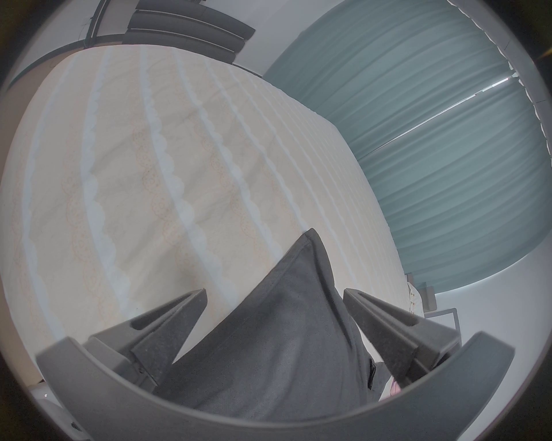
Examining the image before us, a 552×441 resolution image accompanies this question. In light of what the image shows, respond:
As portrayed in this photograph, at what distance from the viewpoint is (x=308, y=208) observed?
265mm

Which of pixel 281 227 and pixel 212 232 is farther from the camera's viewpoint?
pixel 281 227

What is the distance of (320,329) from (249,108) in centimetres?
41.8

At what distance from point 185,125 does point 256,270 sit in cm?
20.1

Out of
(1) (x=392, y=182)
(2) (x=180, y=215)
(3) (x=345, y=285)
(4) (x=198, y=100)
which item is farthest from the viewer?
(1) (x=392, y=182)

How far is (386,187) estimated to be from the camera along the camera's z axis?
1.155 meters

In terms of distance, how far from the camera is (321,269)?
217mm

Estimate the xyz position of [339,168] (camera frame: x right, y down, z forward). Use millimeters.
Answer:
(240, -195, 518)

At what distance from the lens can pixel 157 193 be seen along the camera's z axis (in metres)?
0.114

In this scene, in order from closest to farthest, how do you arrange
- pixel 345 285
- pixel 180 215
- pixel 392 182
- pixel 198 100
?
pixel 180 215
pixel 198 100
pixel 345 285
pixel 392 182

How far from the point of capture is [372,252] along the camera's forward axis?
0.455 metres

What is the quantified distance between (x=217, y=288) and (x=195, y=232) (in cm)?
5.6

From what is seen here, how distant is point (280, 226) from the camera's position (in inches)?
8.01

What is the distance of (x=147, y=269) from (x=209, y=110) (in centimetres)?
23.5

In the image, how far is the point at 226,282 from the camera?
5.16 inches

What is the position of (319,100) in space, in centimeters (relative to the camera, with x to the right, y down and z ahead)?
(45.9, -123.7, 124.3)

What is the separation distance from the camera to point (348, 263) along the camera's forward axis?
11.91 inches

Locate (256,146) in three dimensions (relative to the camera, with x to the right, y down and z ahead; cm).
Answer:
(-3.1, -12.3, 23.2)

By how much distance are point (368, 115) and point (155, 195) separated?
1.616 metres

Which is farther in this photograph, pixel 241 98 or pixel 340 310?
pixel 241 98

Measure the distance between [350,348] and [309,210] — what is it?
270mm

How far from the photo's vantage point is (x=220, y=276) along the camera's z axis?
13.0cm

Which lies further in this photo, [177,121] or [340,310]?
[340,310]
